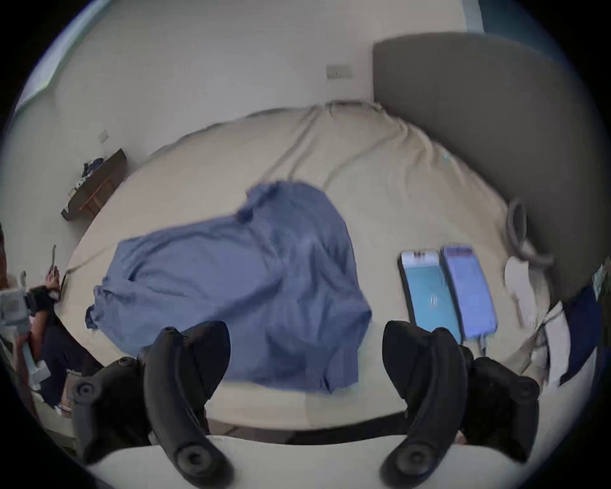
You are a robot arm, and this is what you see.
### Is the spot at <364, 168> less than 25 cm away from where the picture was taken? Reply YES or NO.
NO

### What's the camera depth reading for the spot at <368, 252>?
Close to 28.3 cm.

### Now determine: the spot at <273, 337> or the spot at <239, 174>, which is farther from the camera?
The spot at <239, 174> lies farther out.

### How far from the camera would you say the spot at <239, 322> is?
I'd estimate 22.6 cm.

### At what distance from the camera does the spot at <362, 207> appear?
Somewhere near 34.5 cm.

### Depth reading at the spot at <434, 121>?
It's 49.1 cm away.

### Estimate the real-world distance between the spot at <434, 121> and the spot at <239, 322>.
About 90.4 cm, straight-line.

